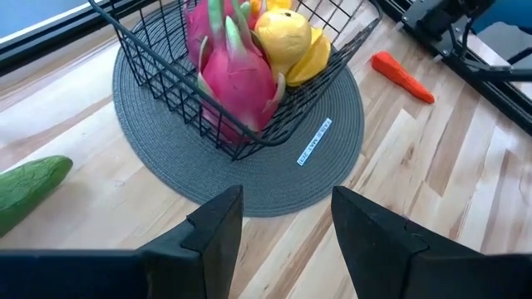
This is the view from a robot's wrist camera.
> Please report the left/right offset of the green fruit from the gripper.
left by 224 mm
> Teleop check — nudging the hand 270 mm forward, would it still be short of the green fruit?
nope
